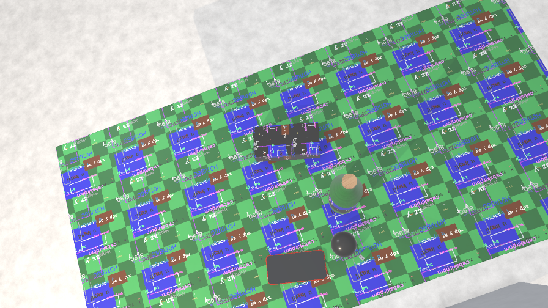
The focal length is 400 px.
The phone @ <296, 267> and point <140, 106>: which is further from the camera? point <140, 106>
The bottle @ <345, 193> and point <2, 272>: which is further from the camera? point <2, 272>
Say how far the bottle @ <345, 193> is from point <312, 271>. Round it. about 30 cm
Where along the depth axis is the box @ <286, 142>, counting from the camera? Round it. about 108 cm
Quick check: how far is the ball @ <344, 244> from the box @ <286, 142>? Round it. about 31 cm
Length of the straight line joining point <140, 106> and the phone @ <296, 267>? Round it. about 150 cm
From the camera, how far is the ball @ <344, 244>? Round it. about 99 cm
